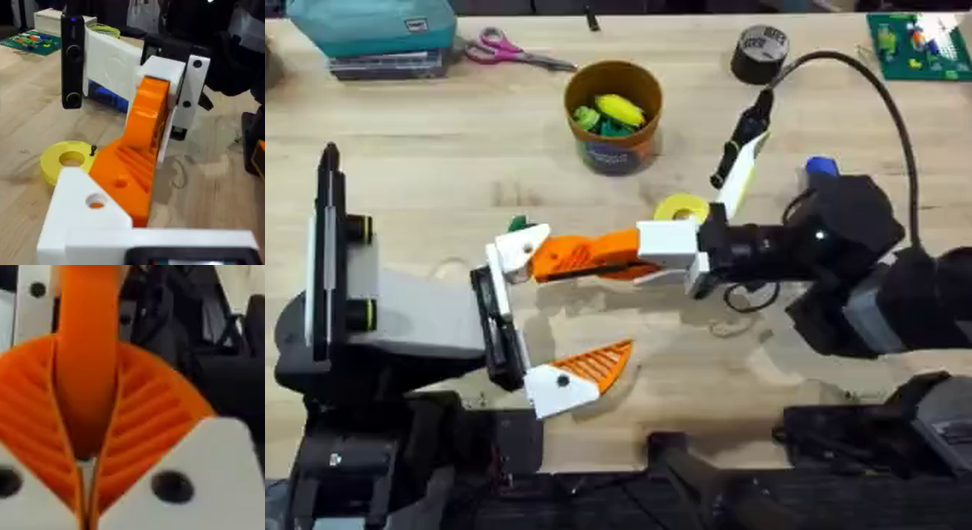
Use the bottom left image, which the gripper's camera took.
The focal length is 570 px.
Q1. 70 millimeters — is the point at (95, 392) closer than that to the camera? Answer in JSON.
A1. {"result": false}

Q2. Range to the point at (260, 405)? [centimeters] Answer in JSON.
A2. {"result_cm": 42.6}

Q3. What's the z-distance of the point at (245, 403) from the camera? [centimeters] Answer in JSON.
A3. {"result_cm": 42.6}

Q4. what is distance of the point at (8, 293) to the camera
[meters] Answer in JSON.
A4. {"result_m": 0.323}

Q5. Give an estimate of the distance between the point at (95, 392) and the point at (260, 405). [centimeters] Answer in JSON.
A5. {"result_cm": 29.3}

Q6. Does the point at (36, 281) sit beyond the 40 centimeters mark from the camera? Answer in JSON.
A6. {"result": false}

